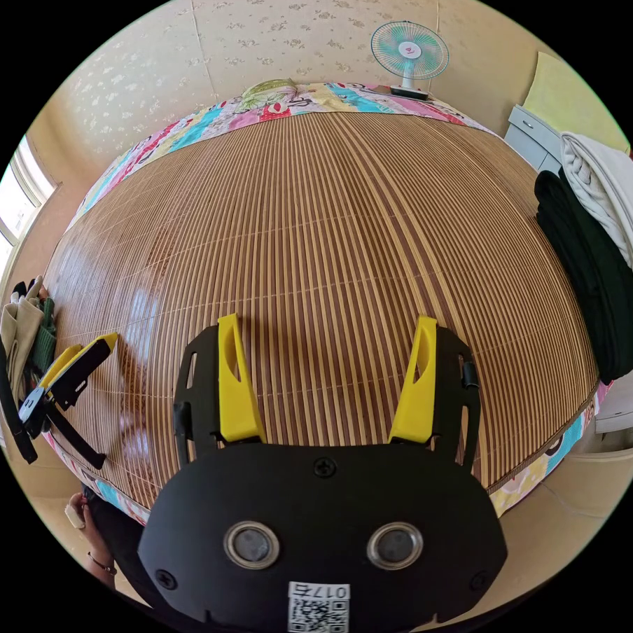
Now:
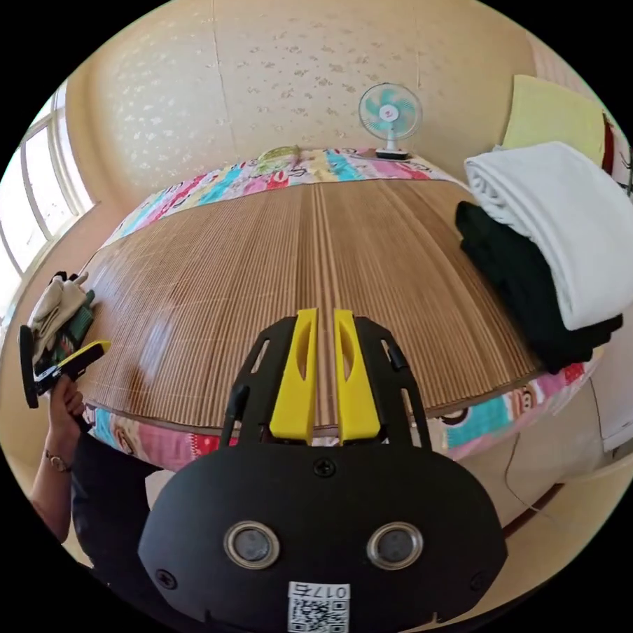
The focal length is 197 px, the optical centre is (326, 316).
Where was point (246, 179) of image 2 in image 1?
[229, 116]
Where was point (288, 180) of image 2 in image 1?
[290, 110]
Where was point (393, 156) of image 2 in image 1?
[413, 95]
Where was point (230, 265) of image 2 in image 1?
[228, 225]
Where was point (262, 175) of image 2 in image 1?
[250, 109]
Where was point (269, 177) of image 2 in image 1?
[261, 110]
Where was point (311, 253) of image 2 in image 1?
[371, 201]
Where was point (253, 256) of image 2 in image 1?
[267, 206]
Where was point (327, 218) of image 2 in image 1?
[371, 152]
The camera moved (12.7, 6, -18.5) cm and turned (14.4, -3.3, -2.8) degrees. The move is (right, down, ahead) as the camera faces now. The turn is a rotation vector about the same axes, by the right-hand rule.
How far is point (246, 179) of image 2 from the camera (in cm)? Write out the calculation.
Match in image 1: (229, 116)
Lens distortion: too large to triangulate
Depth ~ 98.4 cm
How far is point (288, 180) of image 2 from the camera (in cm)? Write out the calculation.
Match in image 1: (290, 110)
Lens distortion: too large to triangulate
Depth ~ 86.5 cm
